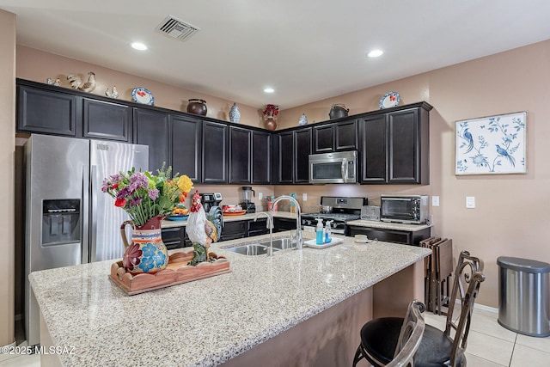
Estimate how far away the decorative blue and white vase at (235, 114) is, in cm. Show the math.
Edges: (234, 102), (234, 123)
Physical size ≈ 32.0 cm
Size in pixels = 123 - 102 = 21 px
Focal length ≈ 280 px
Depth = focal length * physical size / size in pixels = 280 * 32.0 / 21 = 426.7 cm
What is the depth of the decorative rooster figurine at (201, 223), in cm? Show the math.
Edges: (196, 190), (196, 265)
Physical size ≈ 37.8 cm
Size in pixels = 265 - 190 = 75 px
Depth = focal length * physical size / size in pixels = 280 * 37.8 / 75 = 141.1 cm
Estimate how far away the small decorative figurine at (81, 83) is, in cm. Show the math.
Edges: (67, 80), (95, 80)
Physical size ≈ 30.9 cm
Size in pixels = 95 - 67 = 28 px
Depth = focal length * physical size / size in pixels = 280 * 30.9 / 28 = 309.0 cm
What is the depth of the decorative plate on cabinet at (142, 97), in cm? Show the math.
Edges: (131, 97), (153, 97)
Physical size ≈ 27.3 cm
Size in pixels = 153 - 131 = 22 px
Depth = focal length * physical size / size in pixels = 280 * 27.3 / 22 = 347.5 cm
